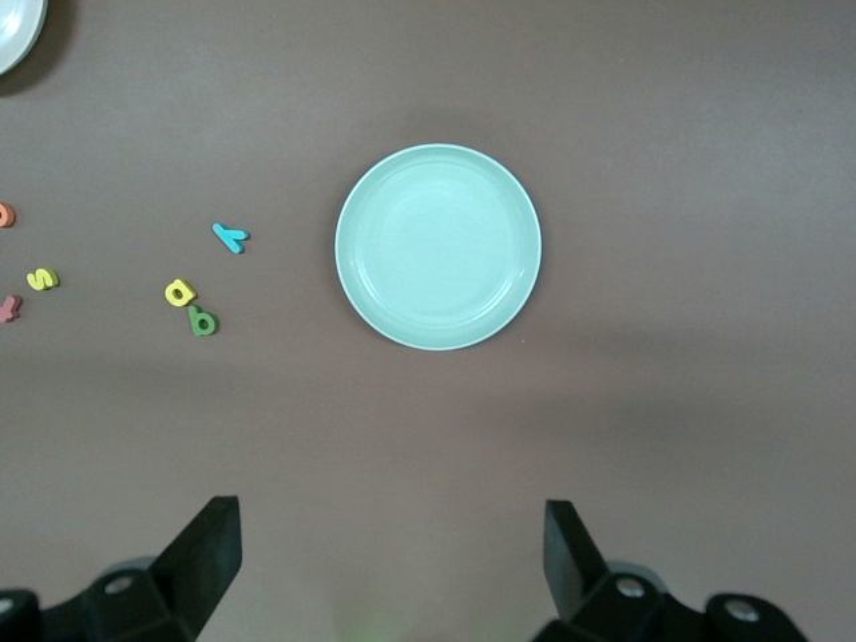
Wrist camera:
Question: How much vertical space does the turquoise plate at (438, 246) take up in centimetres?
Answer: 2.1 cm

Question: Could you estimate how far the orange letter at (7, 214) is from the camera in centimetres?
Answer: 51.1 cm

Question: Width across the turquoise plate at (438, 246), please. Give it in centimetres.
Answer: 19.7 cm

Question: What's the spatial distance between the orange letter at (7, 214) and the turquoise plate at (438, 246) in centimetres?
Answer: 43.0 cm

